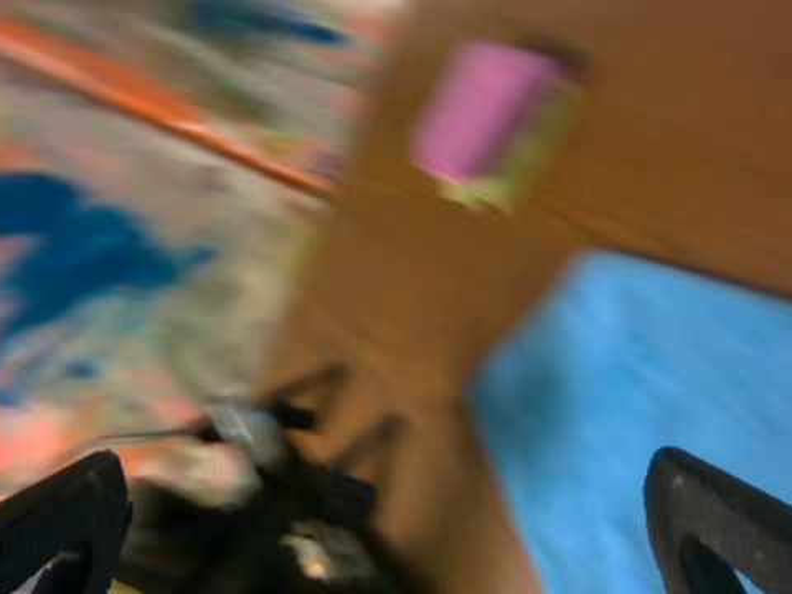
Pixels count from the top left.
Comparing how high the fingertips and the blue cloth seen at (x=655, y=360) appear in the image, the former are lower.
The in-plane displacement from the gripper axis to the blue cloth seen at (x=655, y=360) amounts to 8 inches right and 5 inches down.
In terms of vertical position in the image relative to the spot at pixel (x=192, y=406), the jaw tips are further down.
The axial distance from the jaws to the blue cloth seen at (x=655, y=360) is 11 inches.
